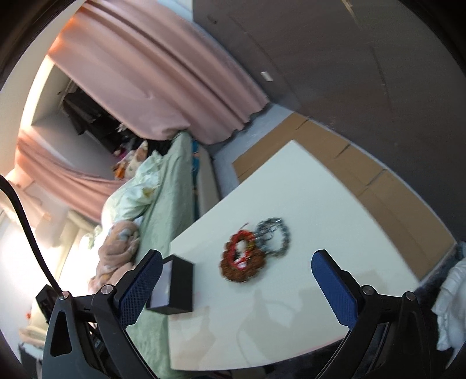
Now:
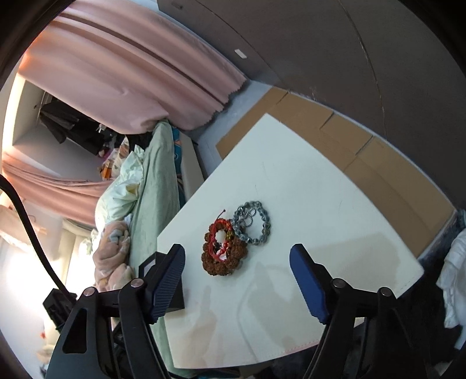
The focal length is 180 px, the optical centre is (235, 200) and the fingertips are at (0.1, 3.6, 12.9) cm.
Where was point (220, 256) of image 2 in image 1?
[239, 265]
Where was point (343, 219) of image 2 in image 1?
[354, 239]
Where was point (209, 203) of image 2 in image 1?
[231, 215]
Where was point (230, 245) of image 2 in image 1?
[251, 254]
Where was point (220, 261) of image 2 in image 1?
[237, 269]
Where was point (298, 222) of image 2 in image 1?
[315, 239]
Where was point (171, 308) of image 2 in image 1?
[177, 310]
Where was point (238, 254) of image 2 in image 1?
[257, 263]
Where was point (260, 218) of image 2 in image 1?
[280, 233]
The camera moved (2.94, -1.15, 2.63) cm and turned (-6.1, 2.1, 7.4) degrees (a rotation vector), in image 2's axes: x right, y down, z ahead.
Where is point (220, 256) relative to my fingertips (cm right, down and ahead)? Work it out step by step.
In image 1: (239, 265)
Lens distortion: too large to triangulate
Depth: about 25.3 cm
Right of the camera: about -2.1 cm
Down from the camera: about 8.3 cm
From the fingertips = (right, down, depth) - fingertips = (-2.1, 8.3, 25.3) - (0.1, 3.6, 12.9) = (-2.2, 4.7, 12.4) cm
Between the fingers? no
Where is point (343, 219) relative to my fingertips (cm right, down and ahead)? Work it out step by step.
In image 1: (354, 239)
Lens distortion: too large to triangulate
Depth: about 16.2 cm
Right of the camera: about 11.3 cm
Down from the camera: about 2.0 cm
From the fingertips = (right, down, depth) - fingertips = (11.3, 2.0, 16.2) - (0.1, 3.6, 12.9) = (11.2, -1.6, 3.3) cm
Between the fingers? no
